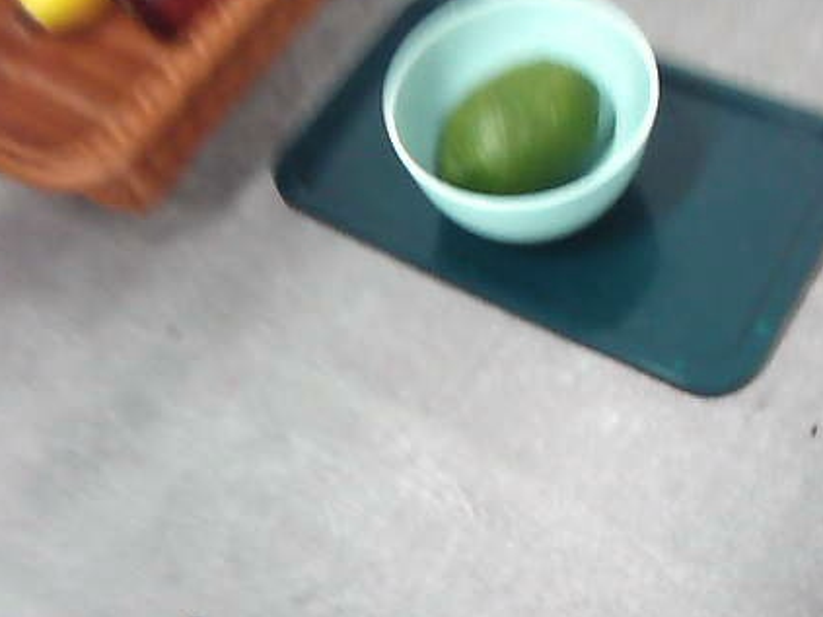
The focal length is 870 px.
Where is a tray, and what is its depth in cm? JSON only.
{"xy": [753, 226], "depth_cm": 41.3}
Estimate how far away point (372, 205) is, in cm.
44.1
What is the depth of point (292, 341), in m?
0.416
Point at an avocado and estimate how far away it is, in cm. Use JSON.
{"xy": [520, 129], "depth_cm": 38.2}
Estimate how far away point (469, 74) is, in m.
0.413
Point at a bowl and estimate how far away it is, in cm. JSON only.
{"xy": [419, 71], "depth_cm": 39.5}
